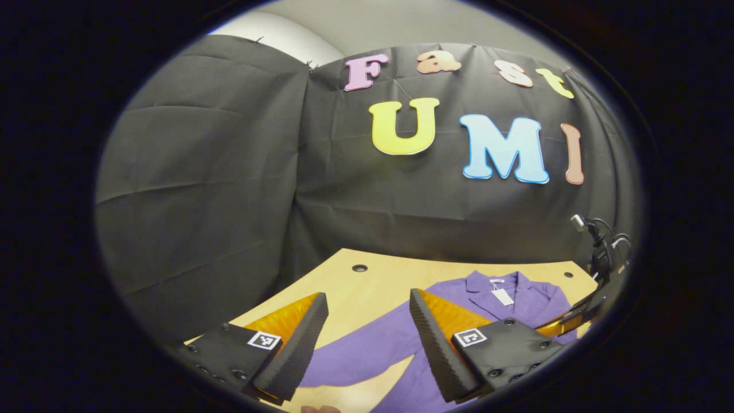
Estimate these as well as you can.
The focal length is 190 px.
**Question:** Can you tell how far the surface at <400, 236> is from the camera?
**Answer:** Roughly 0.85 m

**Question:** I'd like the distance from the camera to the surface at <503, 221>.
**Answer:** Roughly 0.64 m

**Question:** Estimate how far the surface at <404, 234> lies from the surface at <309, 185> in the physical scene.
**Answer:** Roughly 0.63 m

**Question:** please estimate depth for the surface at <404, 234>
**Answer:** Roughly 0.84 m

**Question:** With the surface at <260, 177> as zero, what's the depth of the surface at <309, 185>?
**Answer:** Roughly 0.18 m

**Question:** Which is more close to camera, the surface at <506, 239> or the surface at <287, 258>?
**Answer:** The surface at <506, 239>

